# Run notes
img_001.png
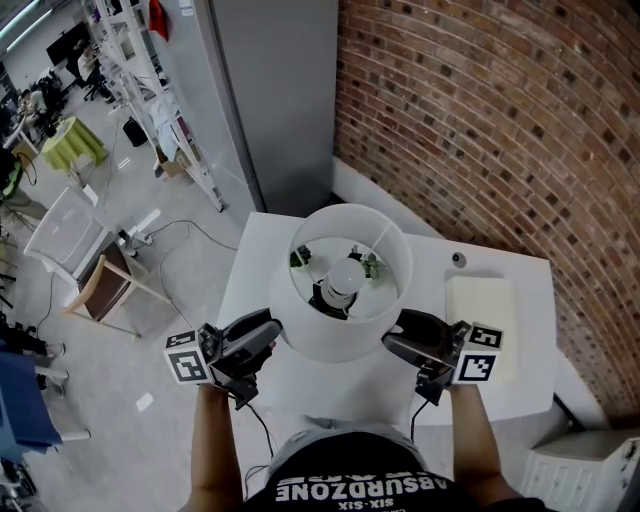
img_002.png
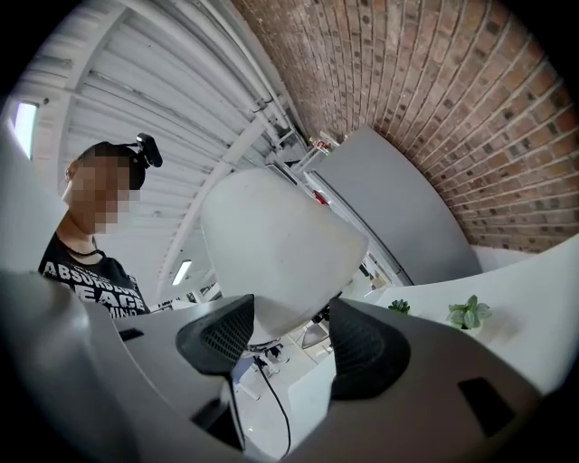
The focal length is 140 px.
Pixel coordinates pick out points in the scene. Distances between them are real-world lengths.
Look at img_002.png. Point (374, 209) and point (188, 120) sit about 204 cm from each other.
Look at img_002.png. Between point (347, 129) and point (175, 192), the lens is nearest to point (347, 129).
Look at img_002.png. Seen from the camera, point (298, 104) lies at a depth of 131 cm.
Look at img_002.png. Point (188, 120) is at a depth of 109 cm.
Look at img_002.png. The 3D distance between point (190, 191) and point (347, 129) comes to 237 cm.
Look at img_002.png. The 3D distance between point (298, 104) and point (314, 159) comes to 75 cm.
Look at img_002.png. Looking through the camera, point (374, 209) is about 73 cm away.
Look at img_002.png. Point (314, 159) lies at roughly 146 cm from the camera.
